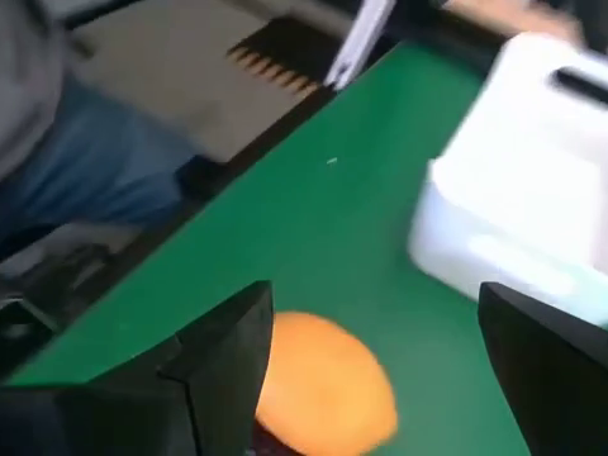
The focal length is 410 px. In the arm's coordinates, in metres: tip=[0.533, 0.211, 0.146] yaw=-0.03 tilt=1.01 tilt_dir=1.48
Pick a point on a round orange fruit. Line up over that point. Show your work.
Round orange fruit: pixel (327, 403)
Going straight down, the gripper lands at: (346, 394)
Gap right in the picture: about -0.009 m
Gap up in the picture: about -0.004 m
Picture right, in the arm's axes = (cos(yaw), sin(yaw)) = (cos(-0.03), sin(-0.03)) = (1.000, -0.030)
Picture up, in the arm's axes = (-sin(yaw), cos(yaw)) = (0.030, 1.000)
Move = gap right * picture right + gap up * picture up = -0.009 * (1.000, -0.030) + (-0.004) * (0.030, 1.000) = (-0.009, -0.004) m
New position = tip + move = (0.533, 0.211) + (-0.009, -0.004) = (0.524, 0.207) m
Distance to move = sqrt((-0.009)^2 + (-0.004)^2) = 0.010 m
Lined up before the move (within 0.02 m)? 0.010 < 0.02, so yes
